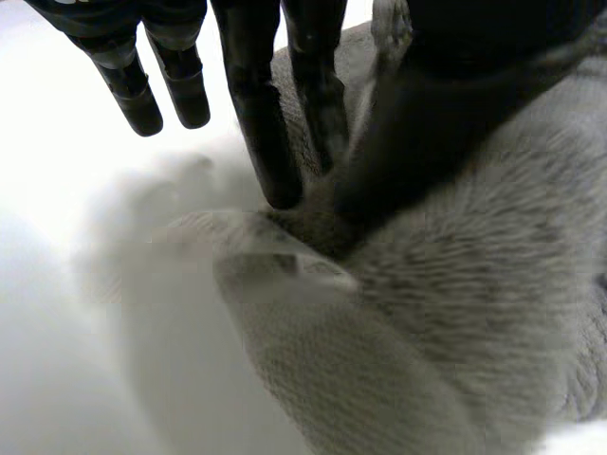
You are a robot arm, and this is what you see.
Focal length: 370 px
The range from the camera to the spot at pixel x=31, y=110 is 26.9 cm.
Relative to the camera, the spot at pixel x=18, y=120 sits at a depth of 26.1 cm.
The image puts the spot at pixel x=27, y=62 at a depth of 31.1 cm.
